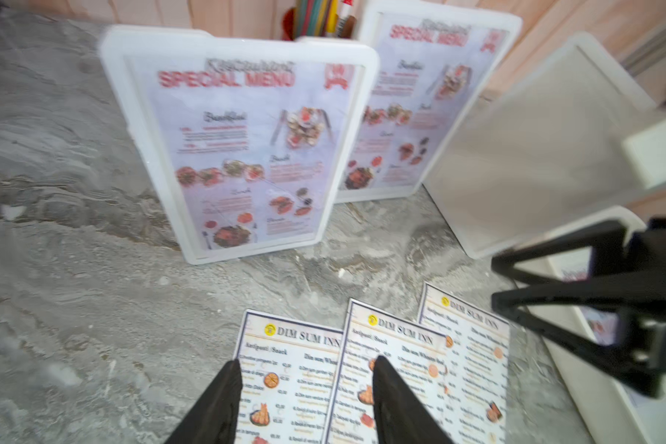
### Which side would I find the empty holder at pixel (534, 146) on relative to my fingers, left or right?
Right.

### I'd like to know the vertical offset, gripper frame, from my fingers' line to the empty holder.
3.4 centimeters up.

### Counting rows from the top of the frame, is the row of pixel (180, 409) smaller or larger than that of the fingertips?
Larger.

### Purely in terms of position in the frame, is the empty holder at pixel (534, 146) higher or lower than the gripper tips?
Higher.

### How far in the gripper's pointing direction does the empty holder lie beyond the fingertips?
24.4 centimeters.

